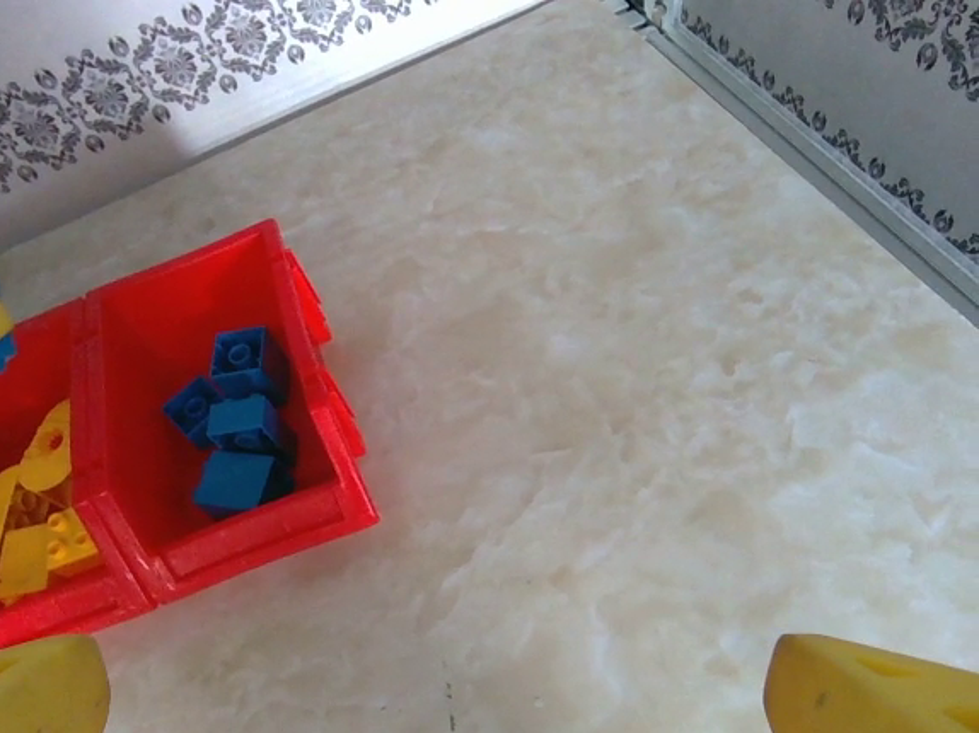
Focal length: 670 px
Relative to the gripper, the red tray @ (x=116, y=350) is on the left.
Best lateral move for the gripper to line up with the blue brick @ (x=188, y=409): left.
